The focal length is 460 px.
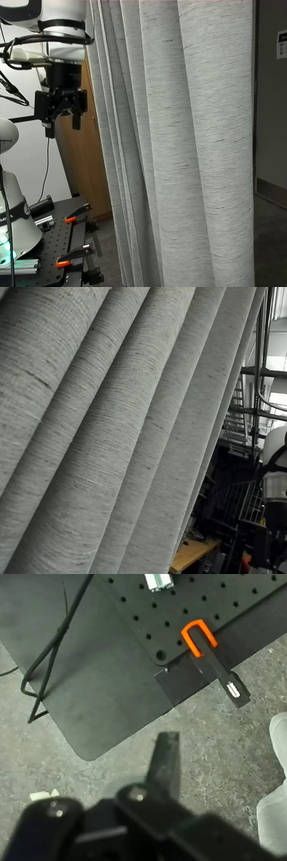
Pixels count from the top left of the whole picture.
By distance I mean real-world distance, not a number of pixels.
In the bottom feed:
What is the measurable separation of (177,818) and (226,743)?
148.2 centimetres

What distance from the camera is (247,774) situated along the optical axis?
1555 millimetres

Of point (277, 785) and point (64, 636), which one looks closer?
point (64, 636)

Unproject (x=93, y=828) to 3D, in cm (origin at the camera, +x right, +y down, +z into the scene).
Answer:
(-1.2, 2.7, 11.6)

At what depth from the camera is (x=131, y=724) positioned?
0.561 meters

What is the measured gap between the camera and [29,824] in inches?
4.30

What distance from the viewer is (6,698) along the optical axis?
177.1 centimetres

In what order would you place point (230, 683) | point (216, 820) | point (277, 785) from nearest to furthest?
point (216, 820) < point (230, 683) < point (277, 785)

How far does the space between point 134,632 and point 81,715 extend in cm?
12.1

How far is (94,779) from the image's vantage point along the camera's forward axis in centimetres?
170.9

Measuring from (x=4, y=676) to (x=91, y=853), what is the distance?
5.675 feet

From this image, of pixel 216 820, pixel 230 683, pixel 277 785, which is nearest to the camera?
pixel 216 820

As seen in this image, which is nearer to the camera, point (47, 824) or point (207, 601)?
point (47, 824)

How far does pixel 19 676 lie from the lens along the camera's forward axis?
175.4 cm

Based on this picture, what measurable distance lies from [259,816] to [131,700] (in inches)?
34.87

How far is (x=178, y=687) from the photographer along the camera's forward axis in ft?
1.780

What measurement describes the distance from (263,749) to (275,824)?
1.329 feet

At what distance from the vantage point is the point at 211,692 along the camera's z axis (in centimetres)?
154.7

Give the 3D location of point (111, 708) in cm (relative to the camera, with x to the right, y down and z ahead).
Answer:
(-3.7, -1.1, 56.2)

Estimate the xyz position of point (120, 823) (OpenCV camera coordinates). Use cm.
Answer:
(-0.5, 2.6, 11.6)

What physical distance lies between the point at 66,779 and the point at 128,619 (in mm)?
1279

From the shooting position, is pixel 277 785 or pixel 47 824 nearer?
pixel 47 824

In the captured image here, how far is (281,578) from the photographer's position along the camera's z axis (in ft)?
1.613
